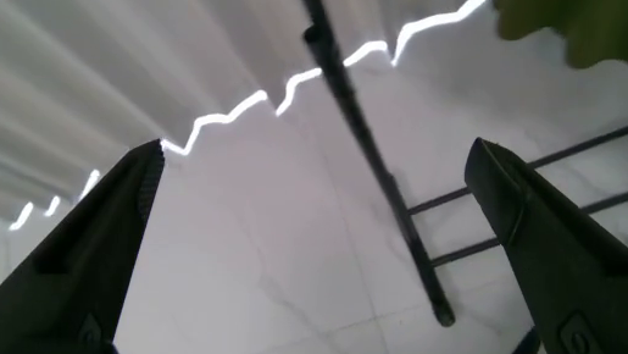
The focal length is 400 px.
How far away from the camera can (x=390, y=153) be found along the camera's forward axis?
3.720 feet

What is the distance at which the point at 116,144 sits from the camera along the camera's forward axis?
4.172 ft

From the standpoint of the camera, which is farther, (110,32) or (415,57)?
(415,57)

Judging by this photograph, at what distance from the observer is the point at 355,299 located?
3.286 feet

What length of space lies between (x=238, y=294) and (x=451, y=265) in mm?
561

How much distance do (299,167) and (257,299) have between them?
0.40m

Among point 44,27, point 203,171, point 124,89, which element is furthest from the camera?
point 203,171

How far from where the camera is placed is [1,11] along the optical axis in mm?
810

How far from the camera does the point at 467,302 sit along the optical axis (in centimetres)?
92.6

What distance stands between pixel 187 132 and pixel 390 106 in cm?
68.9

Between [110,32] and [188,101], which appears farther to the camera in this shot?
[188,101]

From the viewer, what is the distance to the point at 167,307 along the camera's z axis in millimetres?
1145

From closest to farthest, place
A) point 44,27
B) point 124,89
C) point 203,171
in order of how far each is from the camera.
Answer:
point 44,27 < point 124,89 < point 203,171

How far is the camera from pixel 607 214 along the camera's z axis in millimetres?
908

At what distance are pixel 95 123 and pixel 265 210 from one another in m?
0.59

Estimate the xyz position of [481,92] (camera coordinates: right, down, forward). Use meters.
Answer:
(0.461, -0.236, 1.123)

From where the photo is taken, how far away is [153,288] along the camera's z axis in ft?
3.88

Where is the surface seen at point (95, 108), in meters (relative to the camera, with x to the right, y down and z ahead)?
(-0.652, -0.206, 1.127)

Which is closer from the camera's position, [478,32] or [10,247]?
[478,32]

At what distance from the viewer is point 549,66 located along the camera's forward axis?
1.09 meters

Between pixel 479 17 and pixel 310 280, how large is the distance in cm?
92.6

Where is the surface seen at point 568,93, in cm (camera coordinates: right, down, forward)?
(64.8, -21.4, 104.5)

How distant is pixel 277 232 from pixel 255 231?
2.79 inches
